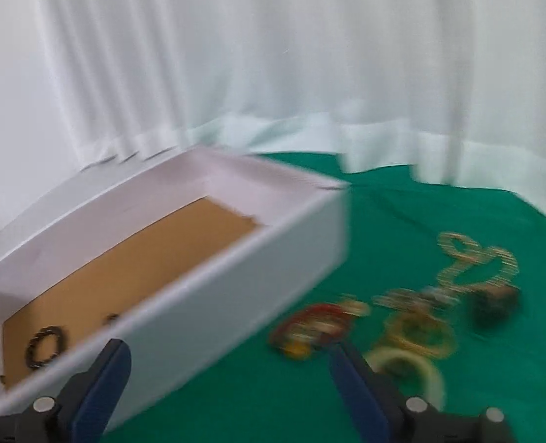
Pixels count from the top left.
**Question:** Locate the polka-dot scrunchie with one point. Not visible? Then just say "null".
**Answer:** null

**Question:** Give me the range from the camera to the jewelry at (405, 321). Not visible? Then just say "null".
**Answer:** It's about 0.278 metres away.

